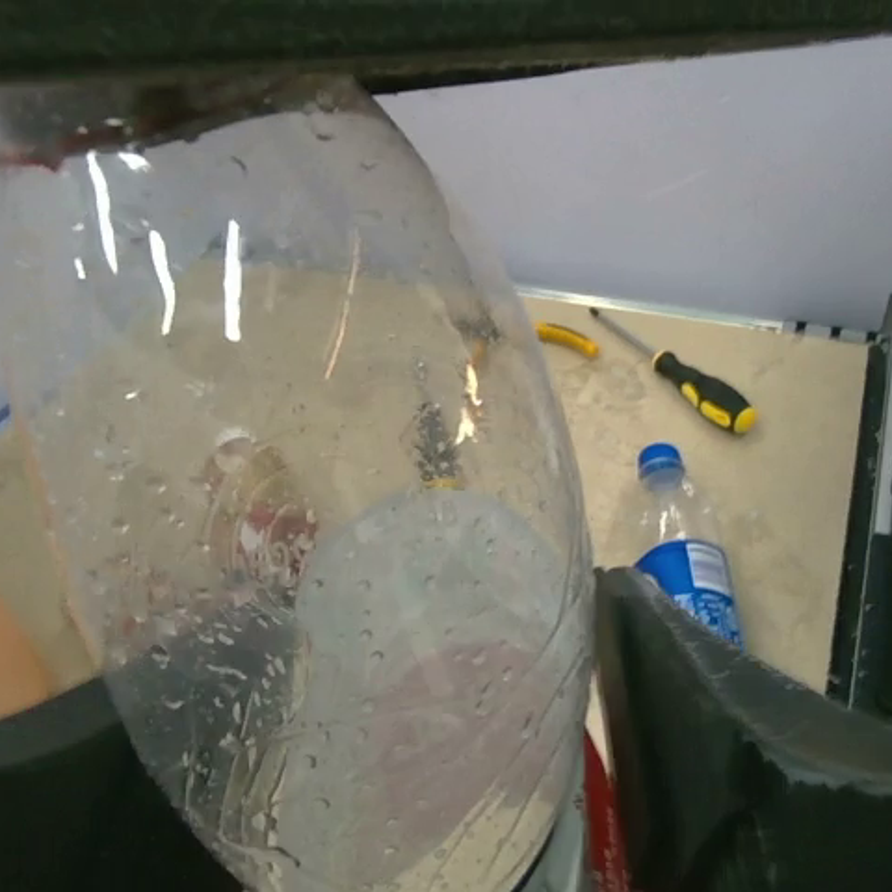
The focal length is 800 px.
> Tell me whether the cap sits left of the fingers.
nope
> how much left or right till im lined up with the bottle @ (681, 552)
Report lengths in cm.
11.5cm right
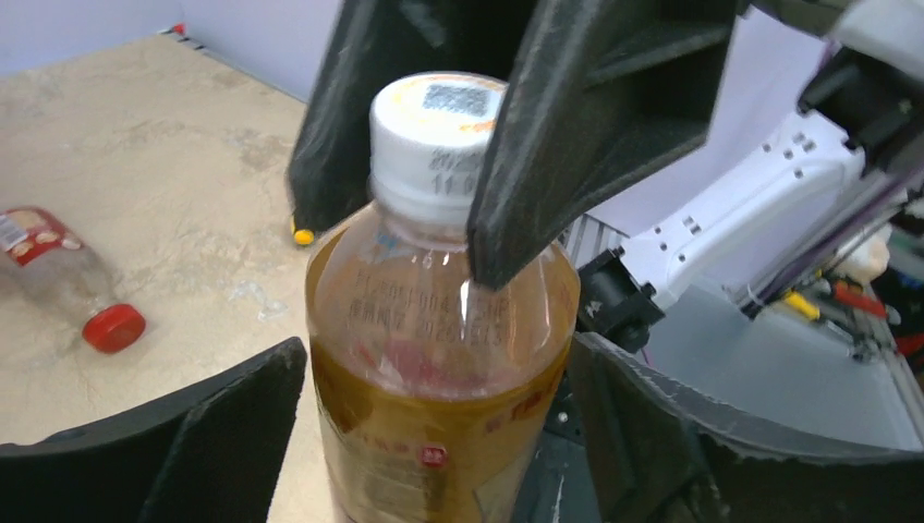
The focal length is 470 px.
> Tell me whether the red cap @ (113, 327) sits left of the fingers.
yep
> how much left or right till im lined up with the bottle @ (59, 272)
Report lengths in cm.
32.1cm left
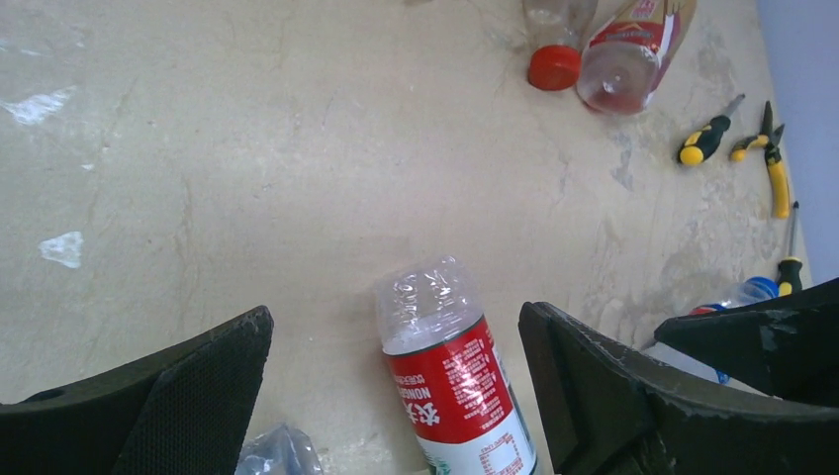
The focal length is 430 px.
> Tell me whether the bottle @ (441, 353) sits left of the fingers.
nope
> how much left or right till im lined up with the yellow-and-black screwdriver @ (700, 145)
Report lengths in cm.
28.9cm right
